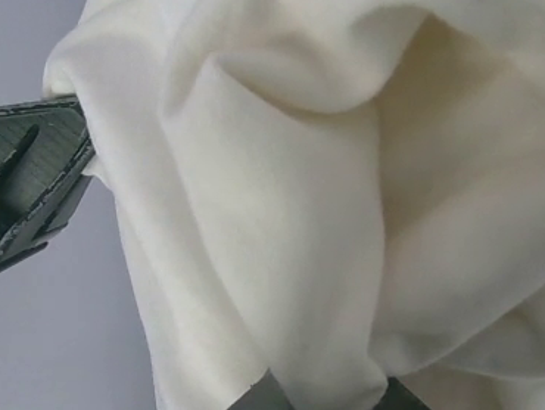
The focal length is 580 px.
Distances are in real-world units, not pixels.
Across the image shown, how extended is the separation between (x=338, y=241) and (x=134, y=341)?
25.36 inches

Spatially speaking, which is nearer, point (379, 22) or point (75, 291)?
point (379, 22)

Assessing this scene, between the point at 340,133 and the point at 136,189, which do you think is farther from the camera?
the point at 136,189

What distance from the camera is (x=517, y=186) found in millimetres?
108

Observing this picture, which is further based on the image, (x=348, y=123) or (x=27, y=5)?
(x=27, y=5)

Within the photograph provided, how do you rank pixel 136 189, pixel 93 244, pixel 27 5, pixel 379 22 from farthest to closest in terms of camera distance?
pixel 93 244
pixel 27 5
pixel 136 189
pixel 379 22

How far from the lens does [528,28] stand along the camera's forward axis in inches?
3.91

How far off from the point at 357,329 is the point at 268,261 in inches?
0.82

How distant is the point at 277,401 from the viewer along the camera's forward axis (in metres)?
0.09

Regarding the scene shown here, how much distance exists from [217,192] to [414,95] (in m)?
0.04

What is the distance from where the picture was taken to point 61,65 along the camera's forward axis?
0.25m

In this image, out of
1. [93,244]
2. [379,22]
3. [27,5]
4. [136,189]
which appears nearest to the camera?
[379,22]

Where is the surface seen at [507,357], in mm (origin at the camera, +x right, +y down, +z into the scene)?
(55, 36, 127)

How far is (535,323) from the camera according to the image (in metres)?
0.12

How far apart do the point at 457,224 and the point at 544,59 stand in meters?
0.03

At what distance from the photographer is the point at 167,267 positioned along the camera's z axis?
18.0 centimetres

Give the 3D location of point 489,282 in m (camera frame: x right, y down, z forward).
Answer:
(0.043, 0.015, 0.110)

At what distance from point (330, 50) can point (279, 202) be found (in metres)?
0.03

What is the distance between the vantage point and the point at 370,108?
0.12 metres

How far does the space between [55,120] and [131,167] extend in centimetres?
8.7

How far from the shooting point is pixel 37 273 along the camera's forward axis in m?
0.63

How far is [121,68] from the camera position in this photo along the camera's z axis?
0.22 metres

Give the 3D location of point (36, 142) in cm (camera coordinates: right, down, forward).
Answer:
(-10.2, -2.6, 26.6)
